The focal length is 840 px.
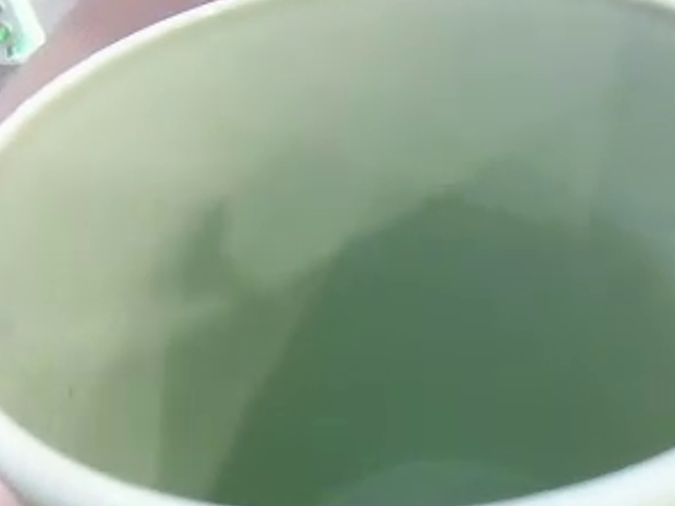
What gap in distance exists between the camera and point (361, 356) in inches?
5.38

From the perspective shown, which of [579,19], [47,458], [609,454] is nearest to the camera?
[47,458]

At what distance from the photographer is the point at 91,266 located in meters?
0.101

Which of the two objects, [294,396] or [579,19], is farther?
[294,396]

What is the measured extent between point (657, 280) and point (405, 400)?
5.1 cm

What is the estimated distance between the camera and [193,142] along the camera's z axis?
11.1cm

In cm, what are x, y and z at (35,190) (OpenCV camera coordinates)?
(-3.5, -0.7, 9.2)

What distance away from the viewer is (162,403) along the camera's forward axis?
0.115m

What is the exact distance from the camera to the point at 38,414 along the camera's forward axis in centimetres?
8.7

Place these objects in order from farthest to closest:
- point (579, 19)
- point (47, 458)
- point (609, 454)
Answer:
point (609, 454)
point (579, 19)
point (47, 458)

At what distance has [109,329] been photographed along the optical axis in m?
0.105

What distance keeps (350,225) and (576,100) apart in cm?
3.8

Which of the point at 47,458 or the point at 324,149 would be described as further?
the point at 324,149

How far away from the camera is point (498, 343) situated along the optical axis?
0.132 metres

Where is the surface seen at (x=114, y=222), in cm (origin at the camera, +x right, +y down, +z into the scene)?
(-2.8, -0.4, 10.4)

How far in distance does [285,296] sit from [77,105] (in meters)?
0.045

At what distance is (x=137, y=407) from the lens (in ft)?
0.362

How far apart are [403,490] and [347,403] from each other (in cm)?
2.0

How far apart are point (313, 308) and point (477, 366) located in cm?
2.9

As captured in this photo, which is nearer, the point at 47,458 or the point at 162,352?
the point at 47,458

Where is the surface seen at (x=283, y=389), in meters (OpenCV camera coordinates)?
(-0.009, 0.022, 0.134)

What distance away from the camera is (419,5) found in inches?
4.38

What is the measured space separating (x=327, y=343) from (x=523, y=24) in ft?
0.192
